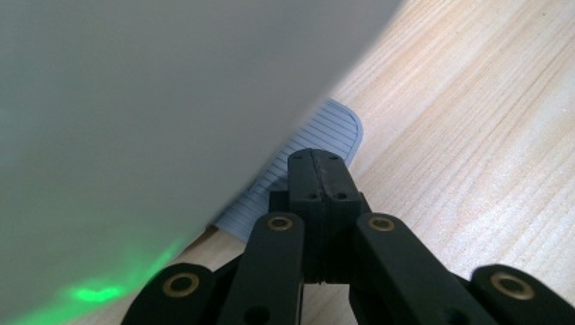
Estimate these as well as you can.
What distance separates the grey ribbed pedal from the camera? Roughly is fine.
132 mm
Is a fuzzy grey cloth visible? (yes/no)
No
